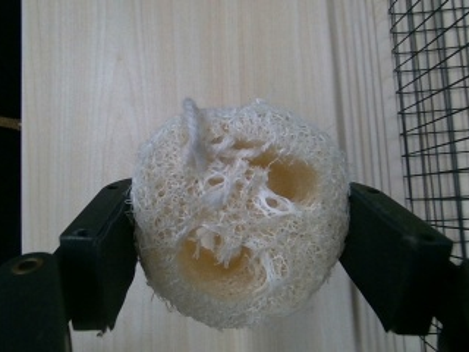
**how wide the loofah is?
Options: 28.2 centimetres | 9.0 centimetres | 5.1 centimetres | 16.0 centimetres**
5.1 centimetres

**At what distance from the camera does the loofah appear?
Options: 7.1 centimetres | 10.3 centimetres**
7.1 centimetres

